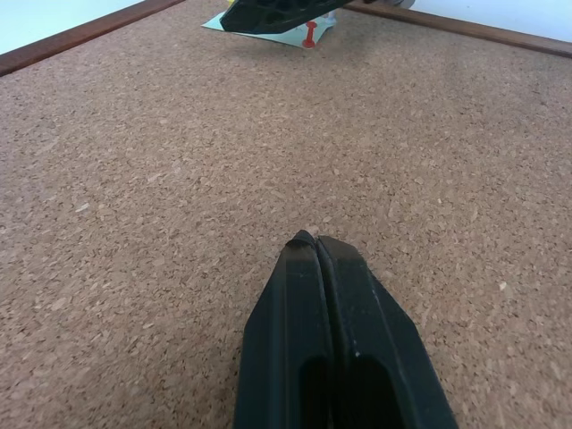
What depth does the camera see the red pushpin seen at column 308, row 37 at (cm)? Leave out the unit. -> 20.4
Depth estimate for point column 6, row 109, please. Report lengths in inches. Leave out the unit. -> 6.1
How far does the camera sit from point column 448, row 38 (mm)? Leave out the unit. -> 222
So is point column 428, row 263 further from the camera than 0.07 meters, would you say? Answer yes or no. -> yes
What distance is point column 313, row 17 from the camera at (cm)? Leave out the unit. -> 18.0
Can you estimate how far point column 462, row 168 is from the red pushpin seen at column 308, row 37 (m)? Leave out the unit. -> 0.122
